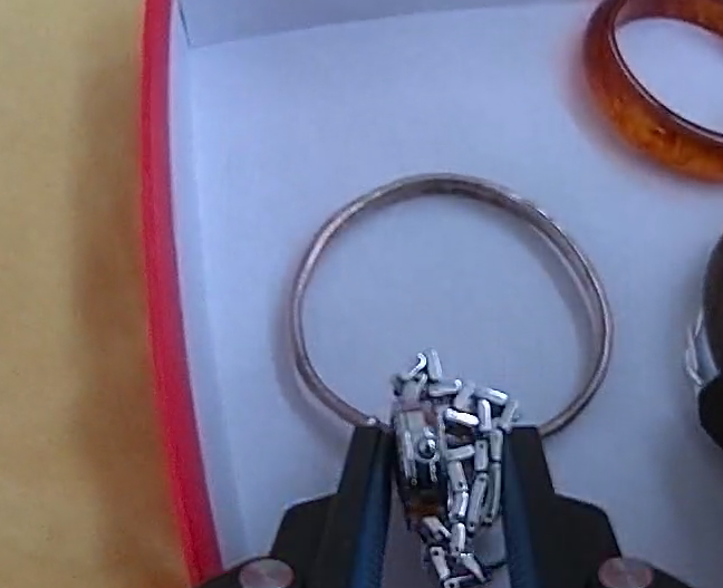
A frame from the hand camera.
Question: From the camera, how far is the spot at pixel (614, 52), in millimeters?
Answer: I'd estimate 173 millimeters.

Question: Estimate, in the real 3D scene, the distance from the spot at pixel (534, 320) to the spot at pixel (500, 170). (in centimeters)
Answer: Somewhere around 4.2 centimeters.

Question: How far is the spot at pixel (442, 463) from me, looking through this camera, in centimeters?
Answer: Estimated at 11.0 centimeters.

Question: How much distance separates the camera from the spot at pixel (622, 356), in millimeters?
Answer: Somewhere near 145 millimeters.

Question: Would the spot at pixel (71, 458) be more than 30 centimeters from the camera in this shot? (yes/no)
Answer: no

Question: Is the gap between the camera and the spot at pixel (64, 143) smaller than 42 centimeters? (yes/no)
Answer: yes

